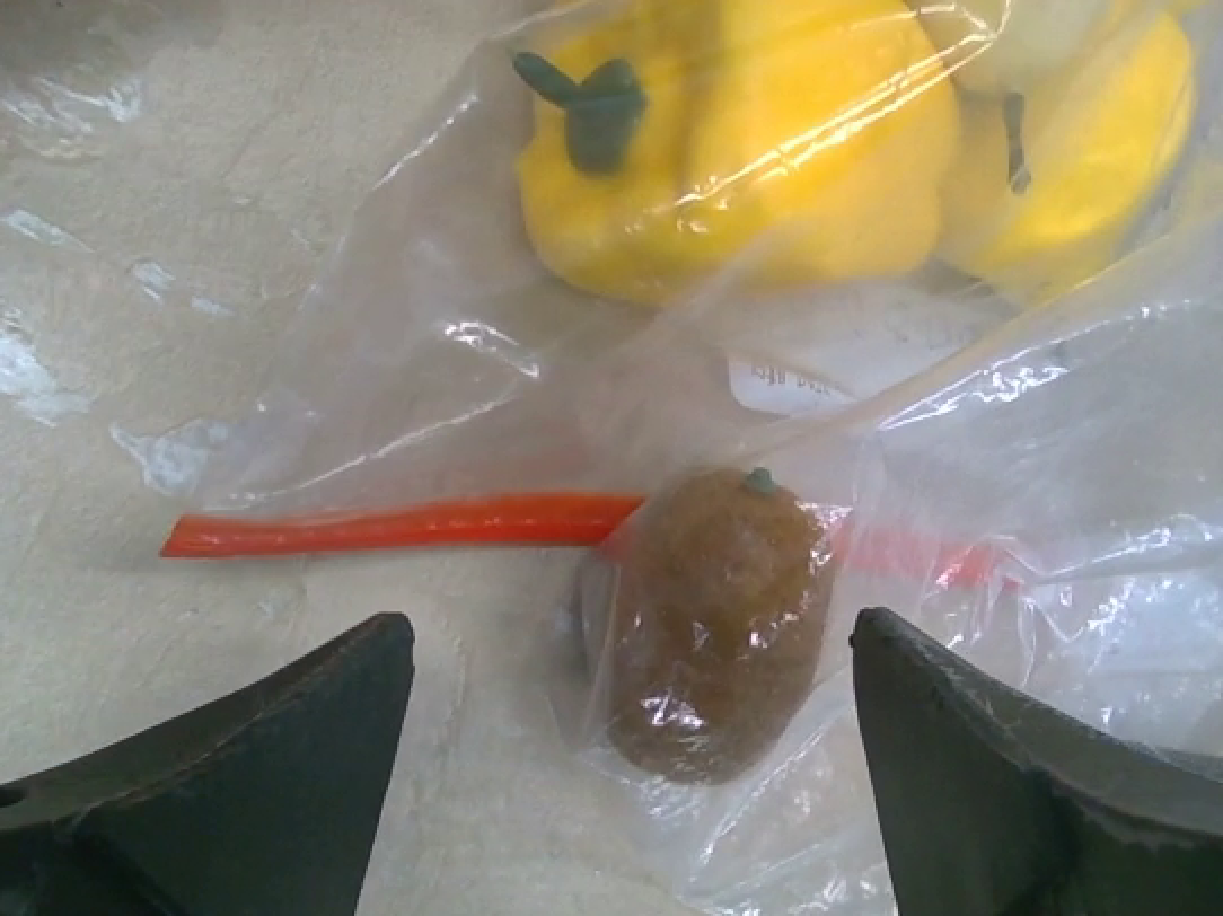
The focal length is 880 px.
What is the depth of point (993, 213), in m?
0.203
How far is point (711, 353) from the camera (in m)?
0.222
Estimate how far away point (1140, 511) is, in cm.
31.1
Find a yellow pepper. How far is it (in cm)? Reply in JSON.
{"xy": [745, 113], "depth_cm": 14.6}
